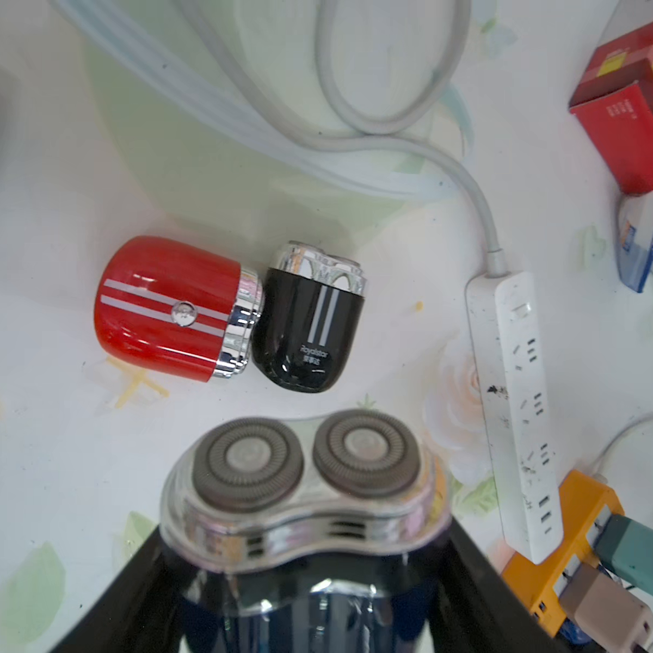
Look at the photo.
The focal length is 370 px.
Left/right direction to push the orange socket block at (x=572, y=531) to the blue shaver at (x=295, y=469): left.
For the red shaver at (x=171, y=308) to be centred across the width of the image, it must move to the right.
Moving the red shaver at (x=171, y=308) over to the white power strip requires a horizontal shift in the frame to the right.
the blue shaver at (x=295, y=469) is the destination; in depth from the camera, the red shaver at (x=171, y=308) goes closer
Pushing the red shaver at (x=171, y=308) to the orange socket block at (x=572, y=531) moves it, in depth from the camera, farther
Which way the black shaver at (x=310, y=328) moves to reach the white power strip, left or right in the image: right.
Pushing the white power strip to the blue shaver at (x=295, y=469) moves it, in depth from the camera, closer
